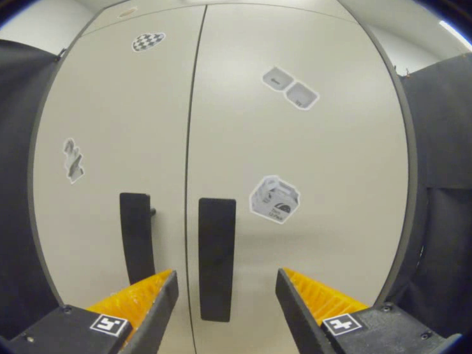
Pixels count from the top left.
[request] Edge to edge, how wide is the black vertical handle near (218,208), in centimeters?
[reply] ~3 cm
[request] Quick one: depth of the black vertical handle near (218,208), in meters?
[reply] ~0.17 m
